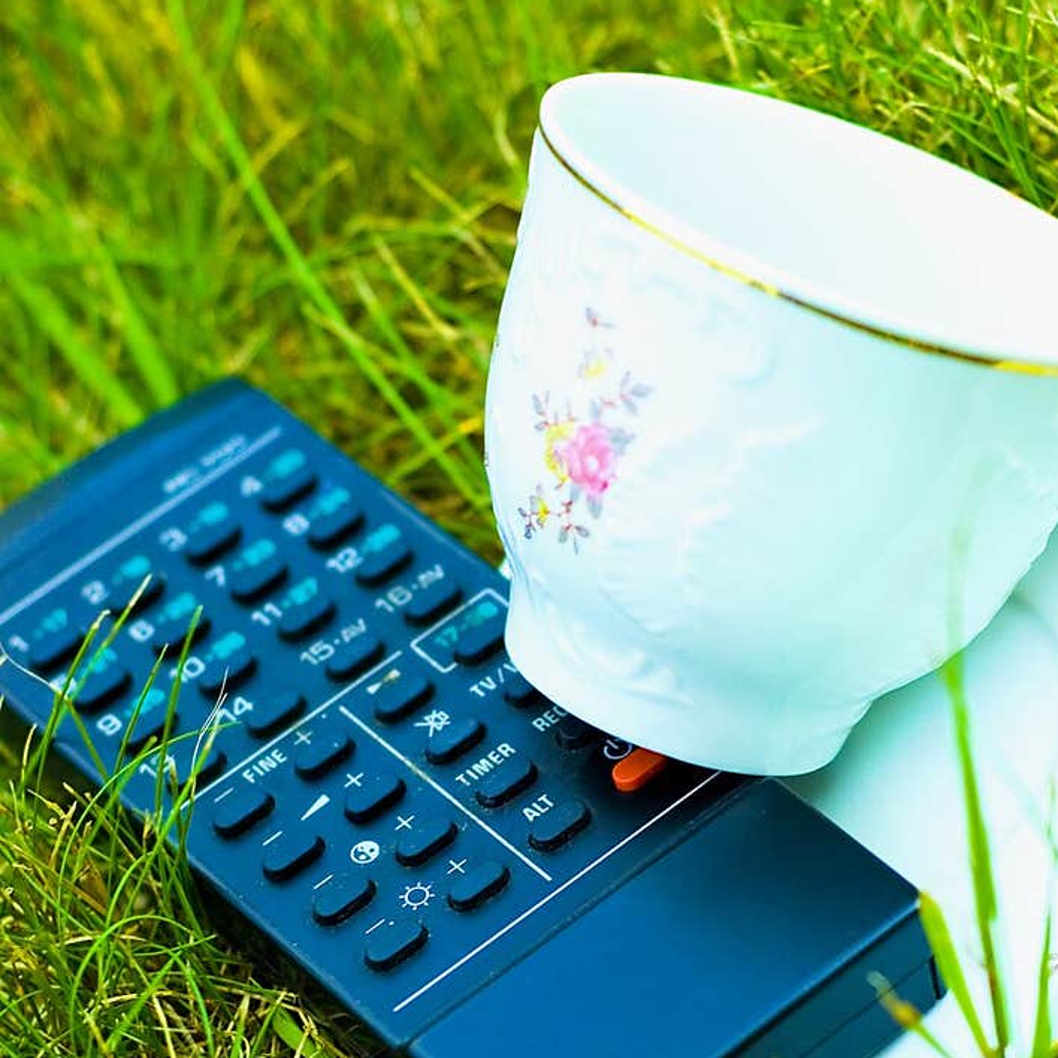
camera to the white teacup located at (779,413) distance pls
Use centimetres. around 33.7 cm
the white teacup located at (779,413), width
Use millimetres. around 80 mm
